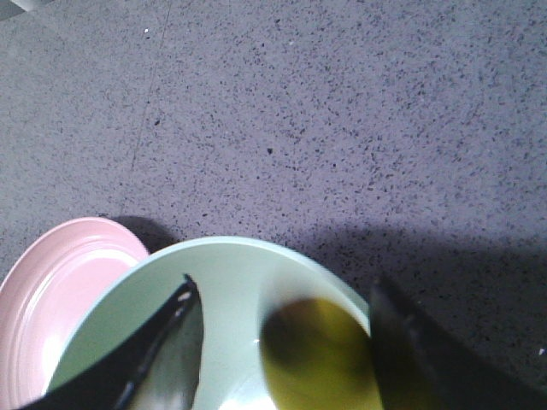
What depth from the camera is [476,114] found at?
0.832ft

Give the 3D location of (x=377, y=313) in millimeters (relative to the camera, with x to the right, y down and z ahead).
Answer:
(24, 28, 100)

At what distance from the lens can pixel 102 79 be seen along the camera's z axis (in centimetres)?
45.1

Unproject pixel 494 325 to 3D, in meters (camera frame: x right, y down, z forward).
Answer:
(0.110, 0.065, 0.214)

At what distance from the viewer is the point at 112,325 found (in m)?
0.22

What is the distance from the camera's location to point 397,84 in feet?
0.94

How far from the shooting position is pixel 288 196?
0.970ft

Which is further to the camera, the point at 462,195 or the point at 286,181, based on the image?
the point at 286,181

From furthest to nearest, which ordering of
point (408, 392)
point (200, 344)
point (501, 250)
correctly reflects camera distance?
point (501, 250) → point (200, 344) → point (408, 392)

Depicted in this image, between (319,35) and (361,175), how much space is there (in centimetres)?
12.8

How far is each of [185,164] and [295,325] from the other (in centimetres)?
21.0

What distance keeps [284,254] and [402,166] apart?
0.13m

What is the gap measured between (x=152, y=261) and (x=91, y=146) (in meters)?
0.26

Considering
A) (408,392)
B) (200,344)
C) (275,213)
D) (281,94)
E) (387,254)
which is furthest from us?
(281,94)

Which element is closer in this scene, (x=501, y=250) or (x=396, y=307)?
(x=396, y=307)

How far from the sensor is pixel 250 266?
198 millimetres

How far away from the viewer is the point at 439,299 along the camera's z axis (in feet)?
0.75

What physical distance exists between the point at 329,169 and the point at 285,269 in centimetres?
12.3

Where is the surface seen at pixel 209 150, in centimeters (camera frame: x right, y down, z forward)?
(-5.5, -3.7, 34.5)

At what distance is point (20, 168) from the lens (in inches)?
18.43

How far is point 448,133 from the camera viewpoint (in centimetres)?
25.8

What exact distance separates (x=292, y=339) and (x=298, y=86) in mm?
205

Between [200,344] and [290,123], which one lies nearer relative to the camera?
[200,344]
